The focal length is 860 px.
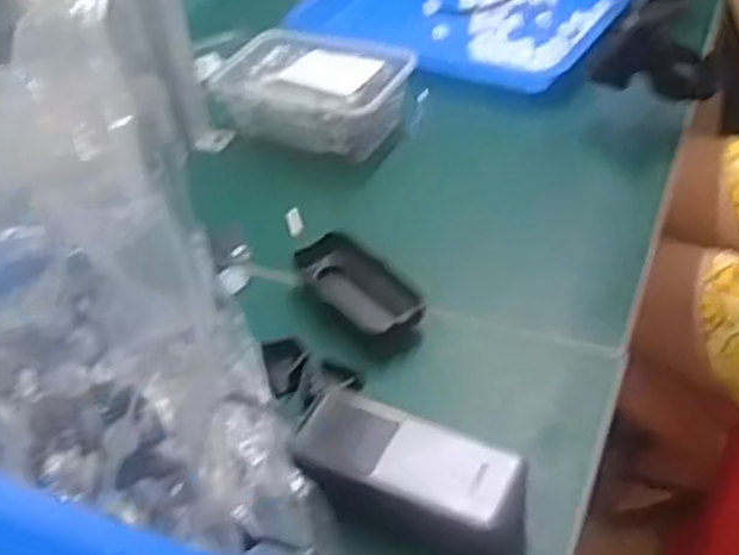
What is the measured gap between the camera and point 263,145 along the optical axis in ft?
2.676

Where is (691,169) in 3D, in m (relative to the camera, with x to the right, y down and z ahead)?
(0.391, -0.131, 1.048)

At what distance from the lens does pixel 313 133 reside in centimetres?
76.7

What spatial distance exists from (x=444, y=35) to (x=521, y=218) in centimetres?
27.9

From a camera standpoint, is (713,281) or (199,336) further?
(713,281)

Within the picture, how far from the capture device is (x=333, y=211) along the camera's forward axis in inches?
30.30

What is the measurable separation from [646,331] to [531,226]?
17.13 inches

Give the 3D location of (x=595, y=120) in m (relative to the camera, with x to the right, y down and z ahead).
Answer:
(0.207, -0.143, 0.788)

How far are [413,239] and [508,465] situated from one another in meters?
0.332

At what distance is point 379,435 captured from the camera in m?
0.482

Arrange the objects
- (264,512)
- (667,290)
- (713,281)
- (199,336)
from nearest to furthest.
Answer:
(264,512), (199,336), (713,281), (667,290)

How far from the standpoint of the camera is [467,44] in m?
0.902

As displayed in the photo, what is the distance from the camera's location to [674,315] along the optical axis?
108.4 centimetres

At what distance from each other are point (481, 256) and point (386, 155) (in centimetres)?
13.0

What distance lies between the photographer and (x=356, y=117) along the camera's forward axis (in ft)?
2.430

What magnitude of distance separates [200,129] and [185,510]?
0.435 meters

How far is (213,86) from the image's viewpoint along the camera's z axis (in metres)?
0.791

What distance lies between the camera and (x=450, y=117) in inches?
31.64

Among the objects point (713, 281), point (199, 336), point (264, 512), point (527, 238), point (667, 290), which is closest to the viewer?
point (264, 512)

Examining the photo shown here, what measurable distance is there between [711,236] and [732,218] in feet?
0.110

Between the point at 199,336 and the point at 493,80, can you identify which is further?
the point at 493,80

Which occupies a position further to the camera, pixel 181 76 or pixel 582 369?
pixel 181 76

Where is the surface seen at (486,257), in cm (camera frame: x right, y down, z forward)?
(10.3, -1.7, 75.7)
